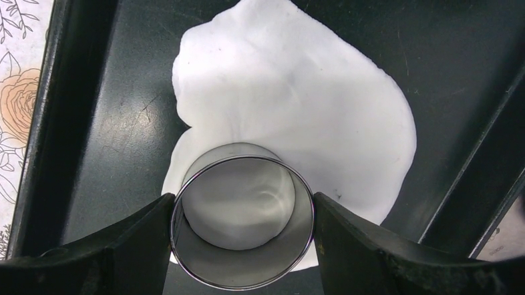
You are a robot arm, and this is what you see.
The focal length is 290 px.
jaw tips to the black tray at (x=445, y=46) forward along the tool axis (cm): 6.5
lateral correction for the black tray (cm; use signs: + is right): 10.9
